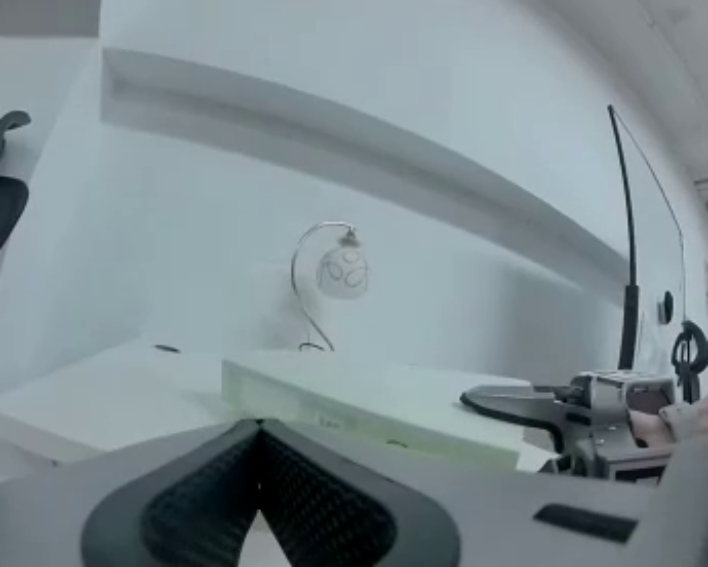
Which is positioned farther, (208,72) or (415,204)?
(415,204)

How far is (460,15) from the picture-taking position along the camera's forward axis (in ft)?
3.36

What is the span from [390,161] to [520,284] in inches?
27.74

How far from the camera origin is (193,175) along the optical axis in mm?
738

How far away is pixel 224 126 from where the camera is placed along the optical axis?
2.565ft

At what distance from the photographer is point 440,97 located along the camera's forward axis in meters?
0.90

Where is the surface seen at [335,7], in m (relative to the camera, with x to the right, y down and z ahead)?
(0.002, -0.853, 0.776)

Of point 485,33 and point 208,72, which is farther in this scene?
point 485,33

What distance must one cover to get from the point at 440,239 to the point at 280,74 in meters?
0.72

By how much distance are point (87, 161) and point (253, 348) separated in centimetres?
71.3

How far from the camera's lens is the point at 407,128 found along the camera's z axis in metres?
0.84

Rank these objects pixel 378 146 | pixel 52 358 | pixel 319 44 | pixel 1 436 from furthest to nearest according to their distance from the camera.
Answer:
pixel 378 146
pixel 319 44
pixel 52 358
pixel 1 436

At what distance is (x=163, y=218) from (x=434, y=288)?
0.86 meters

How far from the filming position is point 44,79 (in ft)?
1.34

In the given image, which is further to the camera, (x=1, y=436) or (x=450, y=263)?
(x=450, y=263)

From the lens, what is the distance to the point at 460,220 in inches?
44.23

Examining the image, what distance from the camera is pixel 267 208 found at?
0.82 m

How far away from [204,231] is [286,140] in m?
0.38

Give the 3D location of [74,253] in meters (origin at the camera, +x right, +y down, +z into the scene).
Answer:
(-0.712, -0.071, 0.585)

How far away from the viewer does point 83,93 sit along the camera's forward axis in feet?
1.61

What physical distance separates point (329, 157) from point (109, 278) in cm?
73.3

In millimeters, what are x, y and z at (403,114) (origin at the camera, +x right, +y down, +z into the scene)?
(160, -471, 834)

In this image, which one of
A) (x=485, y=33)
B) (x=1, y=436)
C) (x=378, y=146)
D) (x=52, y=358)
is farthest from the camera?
(x=485, y=33)
